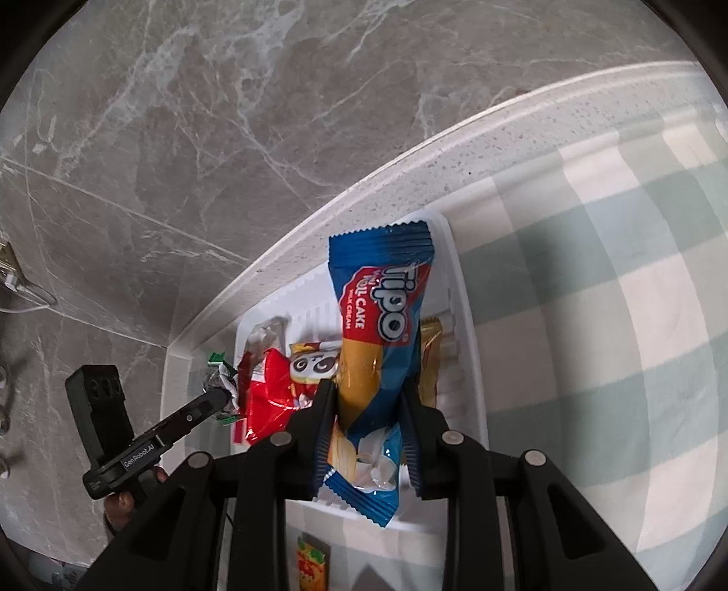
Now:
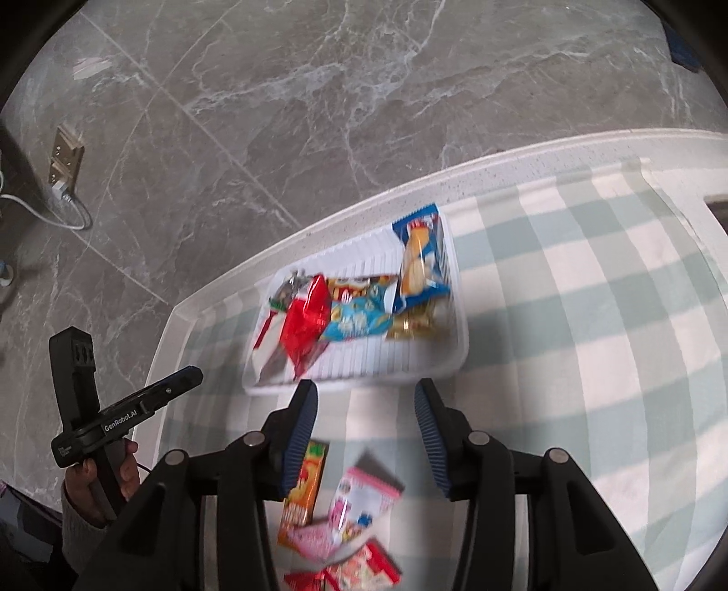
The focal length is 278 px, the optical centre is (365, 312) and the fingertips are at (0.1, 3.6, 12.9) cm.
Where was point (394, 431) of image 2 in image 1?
[396, 550]
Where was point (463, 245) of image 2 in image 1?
[480, 268]
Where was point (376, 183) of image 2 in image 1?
[324, 184]
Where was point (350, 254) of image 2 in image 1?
[317, 289]
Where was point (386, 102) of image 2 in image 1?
[286, 50]
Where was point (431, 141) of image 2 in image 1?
[394, 93]
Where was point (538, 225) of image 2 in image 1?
[602, 223]
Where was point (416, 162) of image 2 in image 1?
[378, 136]
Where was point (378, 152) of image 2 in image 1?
[308, 138]
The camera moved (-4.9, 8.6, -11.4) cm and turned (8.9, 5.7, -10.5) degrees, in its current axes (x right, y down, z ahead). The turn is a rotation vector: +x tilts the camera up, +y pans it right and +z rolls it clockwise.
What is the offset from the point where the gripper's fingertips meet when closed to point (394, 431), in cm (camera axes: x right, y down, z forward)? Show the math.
Match in image 1: (396, 550)
Lens distortion: too large to triangulate
Estimated depth ≈ 22.7 cm
Right of the camera ≈ 2.6 cm
Down from the camera ≈ 10.4 cm
Offset = (right, down, depth) - fingertips = (2.6, 10.4, 22.7) - (0.1, 3.6, 12.9) = (2.5, 6.8, 9.8) cm
Is that point where the fingertips would close? no
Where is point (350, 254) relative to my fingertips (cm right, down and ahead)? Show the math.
Match in image 1: (317, 289)
Lens distortion: small
Without the rotation = (317, 289) rotated by (-8.9, -5.7, 10.5) degrees = (289, 321)
Parallax in y = 321 - 254 = 67 px
Pixels from centre = 321 - 312 = 9 px
Depth = (focal length * move down - pixels from centre * move ahead) / parallax = (278 * 8.6 - 9 * (-11.4)) / 67 = (2390.8 - (-102.6)) / 67 = 2493.4 / 67 = 37.2 cm
Right of the camera = (x - centre x) * depth / focal length = (350 - 365) * 37.2 / 278 = -2.0 cm
Down from the camera = (y - centre y) * depth / focal length = (254 - 312) * 37.2 / 278 = -7.8 cm
Offset = (right, down, depth) - fingertips = (-2.0, -7.8, 37.2) - (0.1, 3.6, 12.9) = (-2.1, -11.4, 24.3) cm
Is that point where the fingertips would close? no
